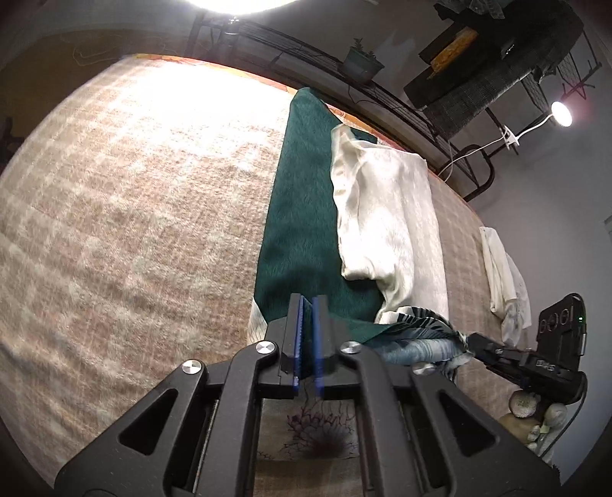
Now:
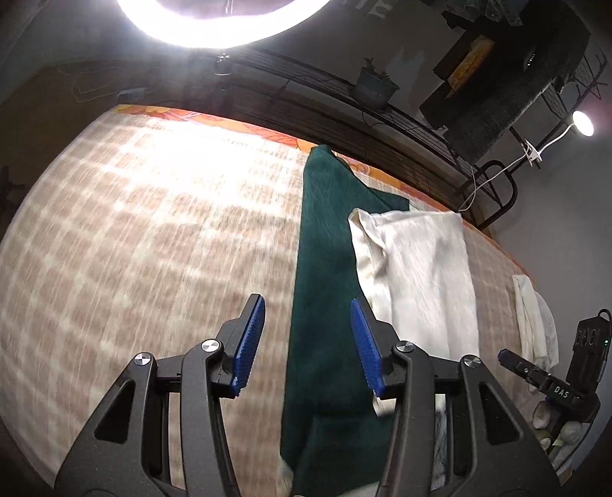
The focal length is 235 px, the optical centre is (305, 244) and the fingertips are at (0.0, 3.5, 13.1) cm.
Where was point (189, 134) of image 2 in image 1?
[199, 74]
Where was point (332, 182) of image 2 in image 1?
[312, 112]
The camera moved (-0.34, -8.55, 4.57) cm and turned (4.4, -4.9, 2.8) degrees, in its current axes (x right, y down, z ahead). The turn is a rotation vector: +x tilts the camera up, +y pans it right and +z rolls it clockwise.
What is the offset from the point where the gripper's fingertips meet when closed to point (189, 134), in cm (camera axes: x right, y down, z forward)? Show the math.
Same point in image 1: (199, 74)
Lens distortion: too large to triangulate
Depth by eye ~ 22.5 cm
Right of the camera ~ -13.3 cm
Down from the camera ~ -12.7 cm
From the fingertips = (right, down, depth) - fingertips = (-13.3, -12.7, 22.5) - (0.0, 3.5, 13.1) = (-13.3, -16.2, 9.4) cm
Between the fingers? no
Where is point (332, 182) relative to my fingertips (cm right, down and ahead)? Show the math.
Same point in image 1: (312, 112)
Lens distortion: too large to triangulate
Depth by eye ~ 23.4 cm
Right of the camera ~ 2.8 cm
Down from the camera ~ -6.3 cm
From the fingertips = (right, down, depth) - fingertips = (2.8, -6.3, 23.4) - (0.0, 3.5, 13.1) = (2.8, -9.8, 10.3) cm
Between the fingers? no
